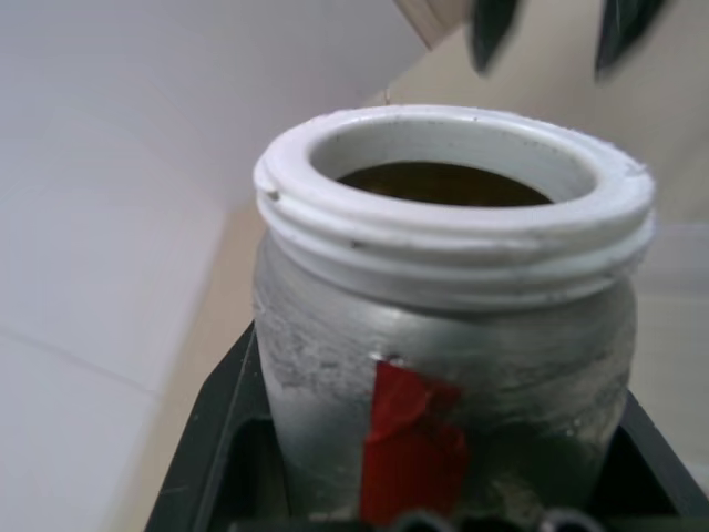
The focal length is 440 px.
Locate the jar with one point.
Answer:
(443, 334)

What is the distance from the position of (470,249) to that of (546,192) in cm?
1.8

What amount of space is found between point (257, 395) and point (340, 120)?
4.1 centimetres

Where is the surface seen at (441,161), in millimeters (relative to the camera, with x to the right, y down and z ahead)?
(13, -16, 66)

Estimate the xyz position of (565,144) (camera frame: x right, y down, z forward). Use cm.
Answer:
(2.9, -1.7, 6.0)

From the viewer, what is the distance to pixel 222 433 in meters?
0.06

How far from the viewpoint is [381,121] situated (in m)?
0.06

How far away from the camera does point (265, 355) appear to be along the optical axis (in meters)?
0.06

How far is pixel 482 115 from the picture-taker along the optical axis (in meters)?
0.06

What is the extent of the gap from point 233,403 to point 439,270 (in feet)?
0.11

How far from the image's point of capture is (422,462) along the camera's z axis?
5.8cm

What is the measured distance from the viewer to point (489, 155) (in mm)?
64

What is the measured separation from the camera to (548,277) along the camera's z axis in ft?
0.18

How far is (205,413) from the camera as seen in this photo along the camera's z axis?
2.37 inches

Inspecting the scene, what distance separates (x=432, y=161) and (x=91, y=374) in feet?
2.05
